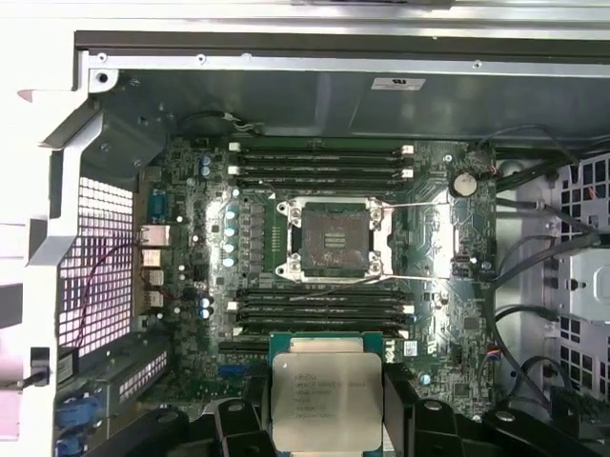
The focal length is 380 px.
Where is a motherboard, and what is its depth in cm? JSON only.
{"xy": [272, 235], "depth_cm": 33.4}
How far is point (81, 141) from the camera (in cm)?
20.1
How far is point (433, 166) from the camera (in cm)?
33.6
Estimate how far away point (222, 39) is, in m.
0.187
